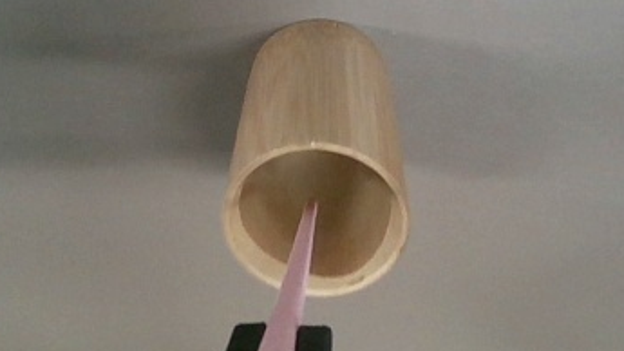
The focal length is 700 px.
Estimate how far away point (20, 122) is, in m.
0.416
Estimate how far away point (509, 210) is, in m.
0.444
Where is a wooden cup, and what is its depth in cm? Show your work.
Location: (317, 138)
Edge pixels: (234, 157), (400, 157)
Size in the image = 400 − 234 = 166 px
Real size ≈ 7.1 cm
Depth = focal length × real size / size in the image = 700 × 7.1 / 166 = 29.9 cm
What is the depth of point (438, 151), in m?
0.422
